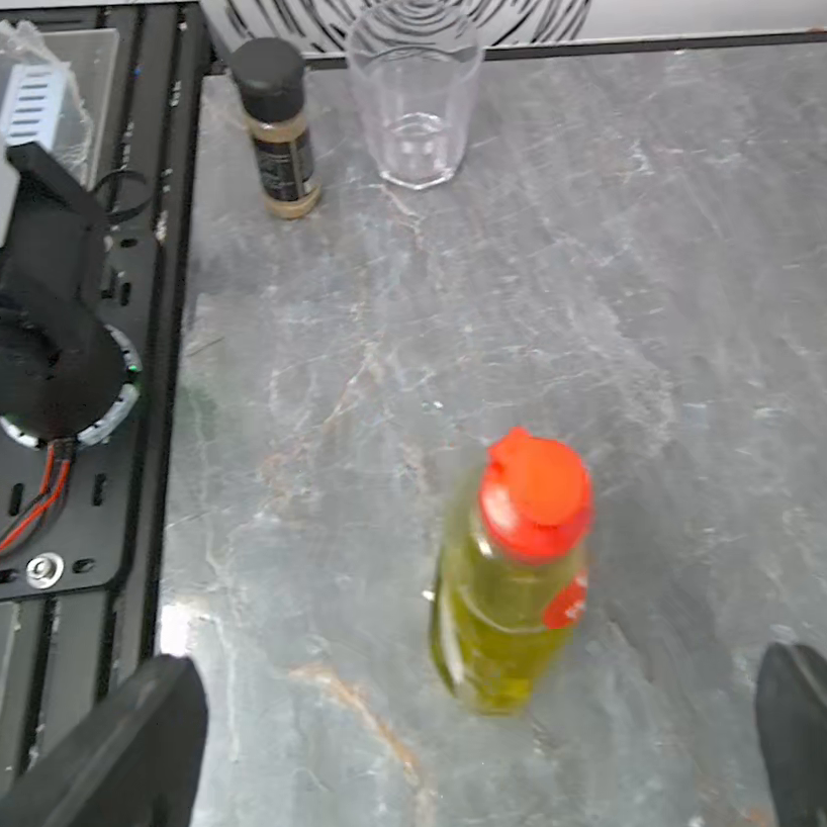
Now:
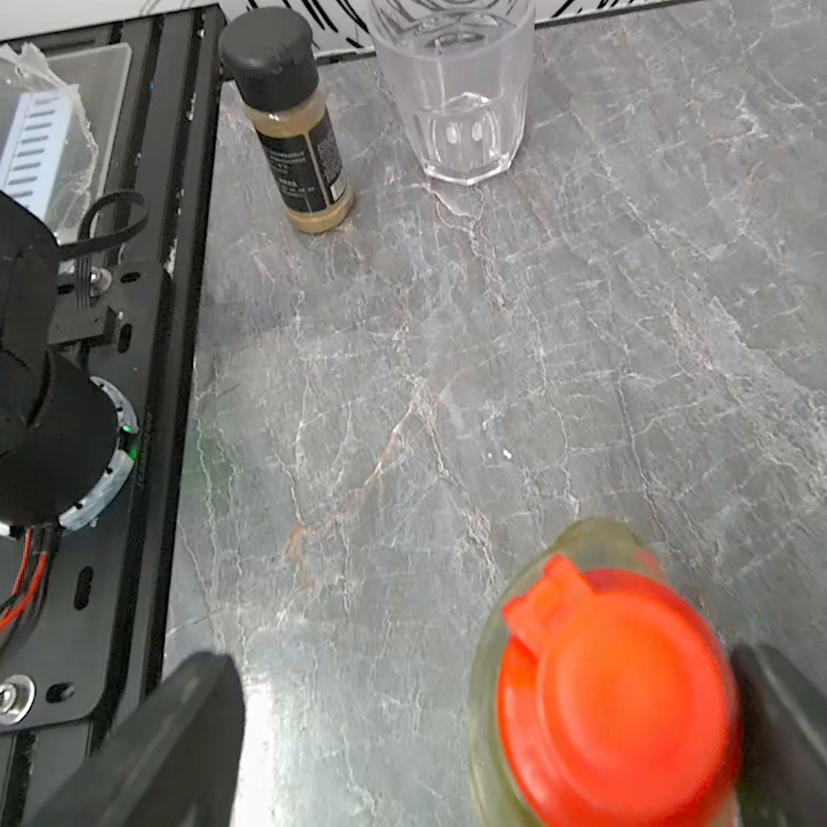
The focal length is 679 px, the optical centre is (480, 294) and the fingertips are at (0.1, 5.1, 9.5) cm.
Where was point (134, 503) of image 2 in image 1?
[139, 427]
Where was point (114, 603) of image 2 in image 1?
[125, 501]
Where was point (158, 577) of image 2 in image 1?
[158, 485]
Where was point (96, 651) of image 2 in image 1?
[112, 537]
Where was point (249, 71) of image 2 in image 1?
[252, 90]
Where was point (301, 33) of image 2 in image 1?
[294, 61]
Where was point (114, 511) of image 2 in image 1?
[123, 431]
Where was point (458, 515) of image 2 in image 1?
[398, 447]
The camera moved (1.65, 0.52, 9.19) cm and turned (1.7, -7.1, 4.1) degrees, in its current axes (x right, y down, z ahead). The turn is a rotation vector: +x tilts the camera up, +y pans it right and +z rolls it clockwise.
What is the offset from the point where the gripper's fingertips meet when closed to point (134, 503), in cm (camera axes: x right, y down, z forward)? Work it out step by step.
In image 1: (139, 427)
Lens distortion: small
With the camera's turn undone = (139, 427) rotated by (-1.7, 7.1, -4.1) degrees = (247, 461)
Shift in x = 247 - 134 = 113 px
Pixels from centre = 247 - 480 = -233 px
Depth = (focal length * move right - pixels from centre * move ahead) / shift = (679 * 1.65 - (-233) * 9.19) / 113 = (1120.35 - (-2141.27)) / 113 = 3261.62 / 113 = 28.9 cm
Right of the camera: about -14.8 cm
Down from the camera: about 8.3 cm
Offset = (right, down, depth) - fingertips = (-14.8, 8.3, 28.9) - (0.1, 5.1, 9.5) = (-14.9, 3.2, 19.4) cm
Would closing now pinch that exact spot? no
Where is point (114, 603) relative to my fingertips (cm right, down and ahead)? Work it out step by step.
In image 1: (125, 501)
Lens distortion: small
With the camera's turn undone = (125, 501) rotated by (-1.7, 7.1, -4.1) degrees = (239, 533)
Shift in x = 239 - 114 = 125 px
Pixels from centre = 239 - 480 = -241 px
Depth = (focal length * move right - pixels from centre * move ahead) / shift = (679 * 1.65 - (-241) * 9.19) / 125 = (1120.35 - (-2214.79)) / 125 = 3335.14 / 125 = 26.7 cm
Right of the camera: about -14.5 cm
Down from the camera: about 11.3 cm
Offset = (right, down, depth) - fingertips = (-14.5, 11.3, 26.7) - (0.1, 5.1, 9.5) = (-14.6, 6.2, 17.2) cm
Would closing now pinch that exact spot? no
